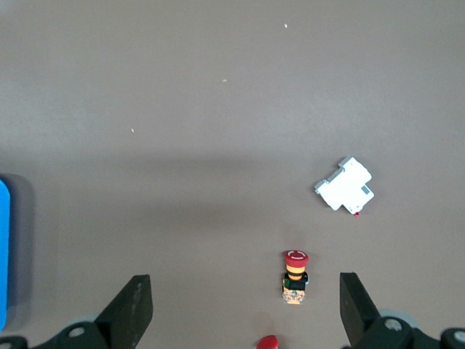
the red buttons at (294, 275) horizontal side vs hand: Right
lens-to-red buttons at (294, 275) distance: 19.6 inches
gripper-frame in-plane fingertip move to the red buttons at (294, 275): 2.3 inches right, 6.1 inches down
